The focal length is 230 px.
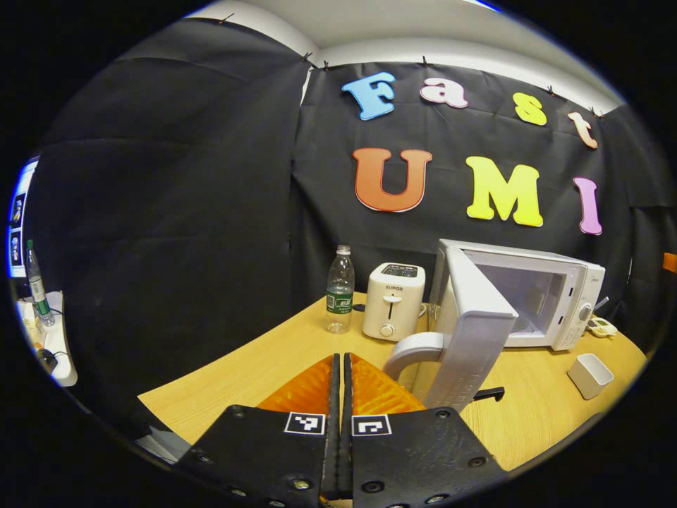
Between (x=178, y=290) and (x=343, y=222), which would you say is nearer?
(x=178, y=290)

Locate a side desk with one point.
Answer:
[56,349]

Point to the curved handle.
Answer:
(412, 349)

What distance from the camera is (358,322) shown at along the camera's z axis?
0.517 meters

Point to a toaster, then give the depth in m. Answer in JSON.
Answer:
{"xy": [391, 310], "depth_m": 0.421}

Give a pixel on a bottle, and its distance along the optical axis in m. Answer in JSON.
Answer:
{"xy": [340, 300], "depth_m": 0.451}

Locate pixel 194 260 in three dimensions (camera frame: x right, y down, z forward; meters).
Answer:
(-0.448, 0.021, 0.598)

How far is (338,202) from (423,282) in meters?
0.522

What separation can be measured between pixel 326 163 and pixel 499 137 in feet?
2.428

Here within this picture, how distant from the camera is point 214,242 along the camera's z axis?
2.111 feet

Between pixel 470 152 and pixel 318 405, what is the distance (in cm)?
95.5

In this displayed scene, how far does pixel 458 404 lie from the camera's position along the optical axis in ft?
0.305

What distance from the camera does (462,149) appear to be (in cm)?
69.3

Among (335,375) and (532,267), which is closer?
(335,375)

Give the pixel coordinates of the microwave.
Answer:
[555, 300]

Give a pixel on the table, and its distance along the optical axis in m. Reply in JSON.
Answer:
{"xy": [256, 367], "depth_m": 0.315}

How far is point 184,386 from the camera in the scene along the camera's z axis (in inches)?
8.64

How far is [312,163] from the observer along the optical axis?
0.825 metres

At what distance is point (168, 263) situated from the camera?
531 millimetres

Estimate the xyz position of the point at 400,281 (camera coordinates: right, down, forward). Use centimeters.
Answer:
(12.0, 6.1, 41.9)

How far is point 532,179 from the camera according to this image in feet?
1.944

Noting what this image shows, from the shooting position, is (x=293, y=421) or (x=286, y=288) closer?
(x=293, y=421)

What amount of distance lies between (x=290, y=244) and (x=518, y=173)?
977mm
